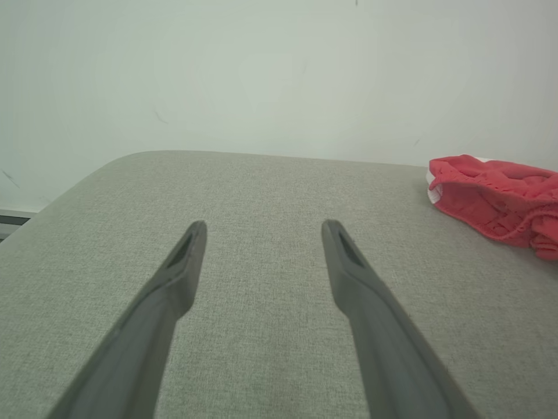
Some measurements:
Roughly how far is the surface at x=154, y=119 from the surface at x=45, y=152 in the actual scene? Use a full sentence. The distance separating the surface at x=154, y=119 and the surface at x=45, y=152 is roughly 32.8 cm.
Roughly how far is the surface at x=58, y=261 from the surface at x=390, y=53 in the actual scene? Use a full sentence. The distance separating the surface at x=58, y=261 and the surface at x=390, y=53 is roughly 63.7 cm.
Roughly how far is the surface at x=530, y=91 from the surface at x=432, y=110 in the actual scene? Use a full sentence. The distance separating the surface at x=530, y=91 and the surface at x=432, y=110 is roughly 19.5 cm.
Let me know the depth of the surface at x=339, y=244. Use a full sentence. Looking through the camera, the surface at x=339, y=244 is about 10.0 cm away.
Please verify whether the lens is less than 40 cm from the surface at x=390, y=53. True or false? false
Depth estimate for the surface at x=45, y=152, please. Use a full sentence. Seen from the camera, the surface at x=45, y=152 lies at a depth of 68.3 cm.
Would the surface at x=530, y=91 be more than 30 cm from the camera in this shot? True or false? true
